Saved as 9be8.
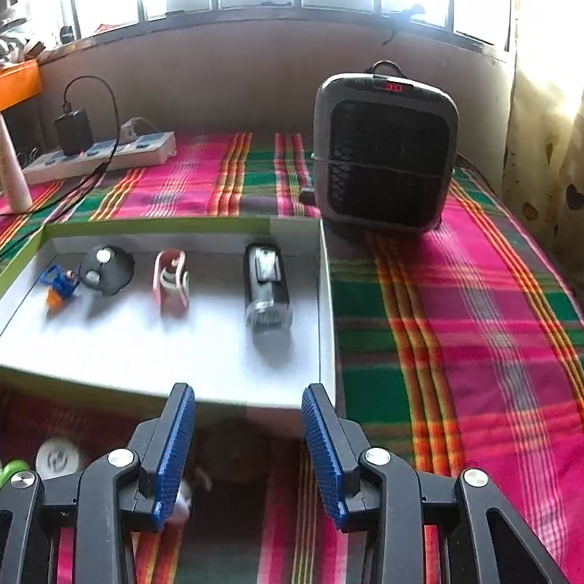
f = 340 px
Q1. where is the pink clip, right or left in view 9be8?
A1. left

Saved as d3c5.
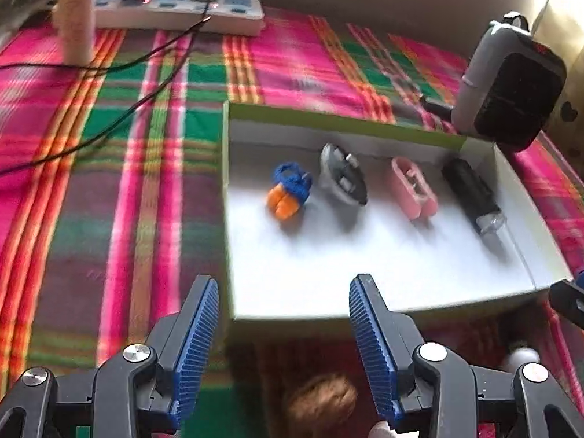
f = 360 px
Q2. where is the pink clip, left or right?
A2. right

